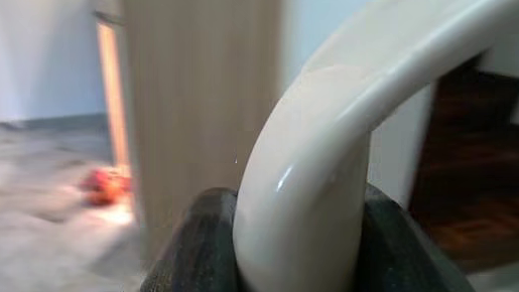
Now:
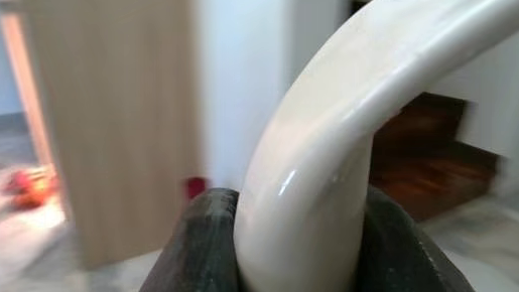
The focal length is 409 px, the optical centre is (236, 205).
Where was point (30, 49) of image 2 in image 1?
[124, 60]
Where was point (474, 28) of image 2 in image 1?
moved
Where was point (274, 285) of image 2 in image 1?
on the gripper
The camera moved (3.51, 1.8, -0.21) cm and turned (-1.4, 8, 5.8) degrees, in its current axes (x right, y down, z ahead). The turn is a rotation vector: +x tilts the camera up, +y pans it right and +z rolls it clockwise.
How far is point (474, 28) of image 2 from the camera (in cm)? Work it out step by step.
Match in image 1: it moved, so can't triangulate
Depth by eye ≈ 8.0 cm
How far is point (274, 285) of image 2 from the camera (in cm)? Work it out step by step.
Match in image 1: it moves with the camera, so can't triangulate
Depth by eye ≈ 6.2 cm
